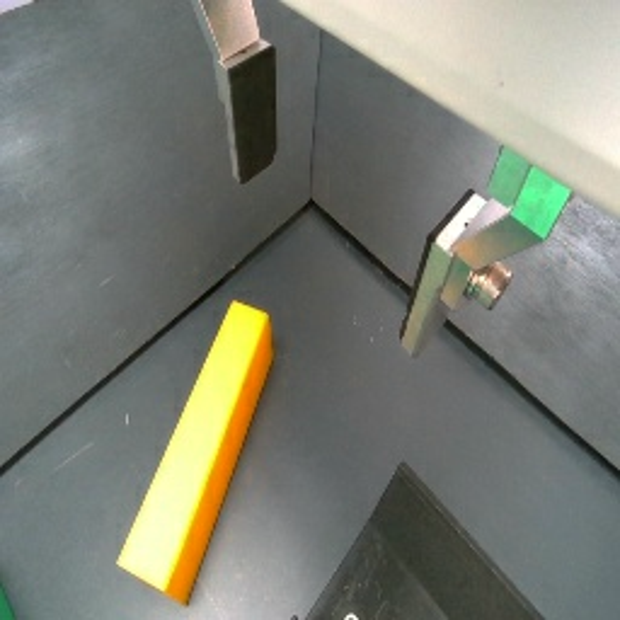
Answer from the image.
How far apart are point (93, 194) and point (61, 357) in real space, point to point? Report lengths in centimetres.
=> Roughly 9.9 centimetres.
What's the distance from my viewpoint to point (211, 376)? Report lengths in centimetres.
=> About 26.4 centimetres from the camera.
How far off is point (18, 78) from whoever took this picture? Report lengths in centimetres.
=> Point (18, 78) sits about 27.4 centimetres away.
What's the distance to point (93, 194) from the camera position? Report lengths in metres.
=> About 0.301 metres from the camera.
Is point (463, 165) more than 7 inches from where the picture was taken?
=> Yes.
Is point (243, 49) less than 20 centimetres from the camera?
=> Yes.
